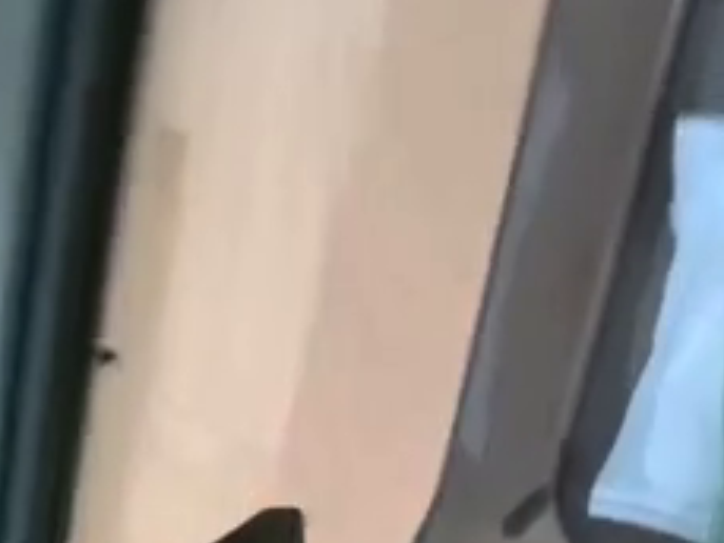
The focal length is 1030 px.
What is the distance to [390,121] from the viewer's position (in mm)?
239

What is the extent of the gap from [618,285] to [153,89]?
5.15 inches

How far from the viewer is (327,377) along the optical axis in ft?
0.86

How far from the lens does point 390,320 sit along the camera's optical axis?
249 millimetres

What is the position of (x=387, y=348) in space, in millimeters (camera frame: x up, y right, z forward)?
(-19, 6, 251)

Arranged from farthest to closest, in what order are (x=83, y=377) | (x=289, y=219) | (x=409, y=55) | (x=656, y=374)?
(x=83, y=377) > (x=289, y=219) > (x=409, y=55) > (x=656, y=374)

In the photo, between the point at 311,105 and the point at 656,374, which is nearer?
the point at 656,374

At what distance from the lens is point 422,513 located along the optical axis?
0.26 metres

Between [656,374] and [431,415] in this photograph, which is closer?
[656,374]

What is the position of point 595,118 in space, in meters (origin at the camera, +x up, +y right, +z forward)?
(0.032, 0.049, 0.214)

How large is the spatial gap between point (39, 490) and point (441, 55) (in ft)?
0.60

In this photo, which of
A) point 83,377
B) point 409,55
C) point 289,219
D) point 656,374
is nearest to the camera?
point 656,374

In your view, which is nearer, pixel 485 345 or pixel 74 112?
pixel 485 345

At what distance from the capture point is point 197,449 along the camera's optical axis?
29.1 cm

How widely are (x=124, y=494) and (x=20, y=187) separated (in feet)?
0.32

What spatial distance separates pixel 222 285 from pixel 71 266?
0.143 ft

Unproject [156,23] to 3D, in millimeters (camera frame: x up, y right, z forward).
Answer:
(62, -51, 267)

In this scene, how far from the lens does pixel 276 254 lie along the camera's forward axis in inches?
10.34

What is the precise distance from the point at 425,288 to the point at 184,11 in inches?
3.63

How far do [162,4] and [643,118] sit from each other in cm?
12.6

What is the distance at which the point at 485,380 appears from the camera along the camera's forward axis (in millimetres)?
238

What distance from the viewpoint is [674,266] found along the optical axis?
0.21m

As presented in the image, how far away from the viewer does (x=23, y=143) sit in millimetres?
276
